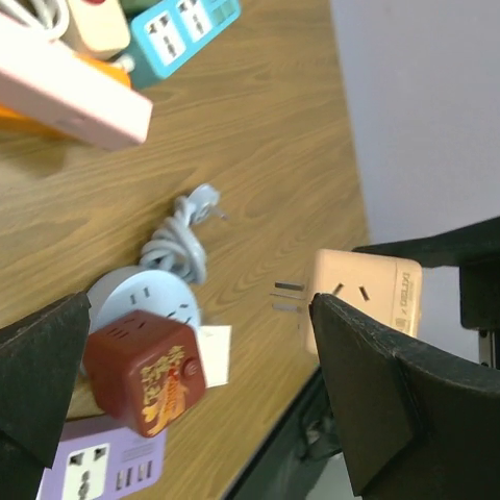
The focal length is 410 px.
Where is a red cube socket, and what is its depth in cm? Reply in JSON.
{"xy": [143, 365], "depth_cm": 23.2}
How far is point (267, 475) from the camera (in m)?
0.48
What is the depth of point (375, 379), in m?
0.10
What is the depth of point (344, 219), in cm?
67.8
